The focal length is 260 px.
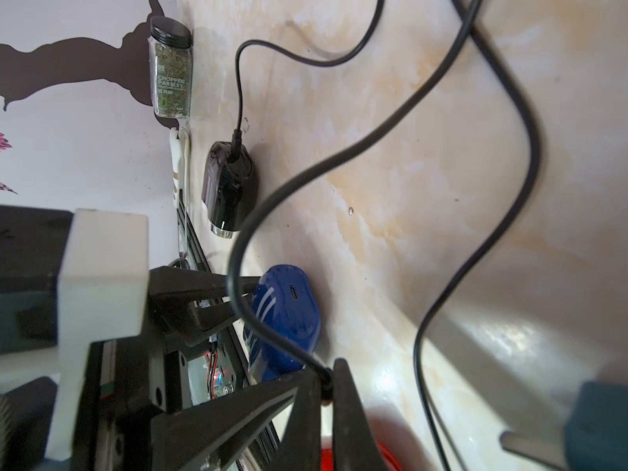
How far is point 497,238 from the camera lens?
77 millimetres

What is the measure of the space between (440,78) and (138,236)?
111 millimetres

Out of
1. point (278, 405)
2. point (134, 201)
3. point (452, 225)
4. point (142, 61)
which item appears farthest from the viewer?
point (134, 201)

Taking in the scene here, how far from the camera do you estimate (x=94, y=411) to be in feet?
0.39

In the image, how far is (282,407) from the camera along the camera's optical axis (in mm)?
155

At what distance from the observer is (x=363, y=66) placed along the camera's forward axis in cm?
11.1

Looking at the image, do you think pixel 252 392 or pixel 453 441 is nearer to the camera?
pixel 453 441

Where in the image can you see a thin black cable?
(246,228)

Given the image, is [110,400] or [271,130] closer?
[110,400]

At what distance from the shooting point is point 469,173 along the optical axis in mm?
81

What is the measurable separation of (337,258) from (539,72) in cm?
10.6

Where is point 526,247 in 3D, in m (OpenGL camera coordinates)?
(0.060, -0.003, -0.071)

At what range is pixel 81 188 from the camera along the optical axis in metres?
0.49

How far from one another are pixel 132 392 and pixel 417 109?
16.3cm

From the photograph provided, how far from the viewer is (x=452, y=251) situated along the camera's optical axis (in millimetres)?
89

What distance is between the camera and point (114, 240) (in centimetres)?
8.5

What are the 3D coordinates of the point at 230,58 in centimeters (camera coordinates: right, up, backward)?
(-7.3, 14.7, -23.4)

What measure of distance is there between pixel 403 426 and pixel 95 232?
0.455ft
